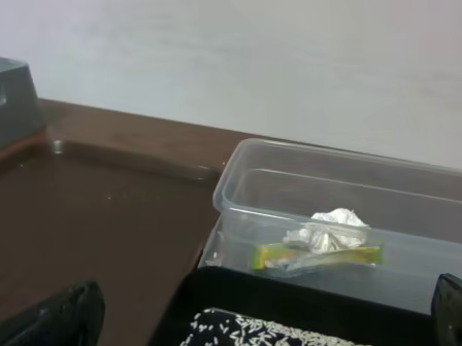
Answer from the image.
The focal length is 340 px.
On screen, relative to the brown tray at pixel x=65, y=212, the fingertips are lower.
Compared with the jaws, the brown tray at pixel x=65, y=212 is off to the left.
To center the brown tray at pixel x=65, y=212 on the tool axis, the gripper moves 8.6in to the left and 4.4in down.
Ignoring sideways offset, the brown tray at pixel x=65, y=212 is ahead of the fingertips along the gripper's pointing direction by 9.8in.
